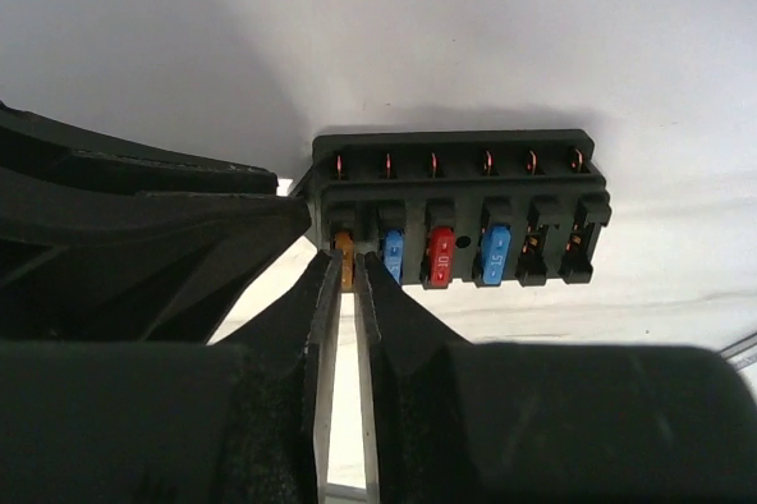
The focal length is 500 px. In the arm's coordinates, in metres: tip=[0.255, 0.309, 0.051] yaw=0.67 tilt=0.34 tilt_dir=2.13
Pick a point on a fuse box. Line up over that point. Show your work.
Fuse box: at (487, 209)
Going straight down, the gripper lands at: (337, 259)
Error right in the picture ≈ 0.045 m
Error up in the picture ≈ 0.013 m
Picture right, in the arm's axes = (cos(yaw), sin(yaw)) = (cos(0.67), sin(0.67)) = (0.784, 0.621)
Picture up, in the arm's axes = (-sin(yaw), cos(yaw)) = (-0.621, 0.784)
Move = error right × picture right + error up × picture up = 0.045 × (0.784, 0.621) + 0.013 × (-0.621, 0.784) = (0.027, 0.038) m
Target = tip + move = (0.255, 0.309) + (0.027, 0.038) = (0.282, 0.347) m
Distance to move = √(0.027² + 0.038²) = 0.047 m
Lined up before the move (within 0.02 m)? 0.047 ≥ 0.02, so no
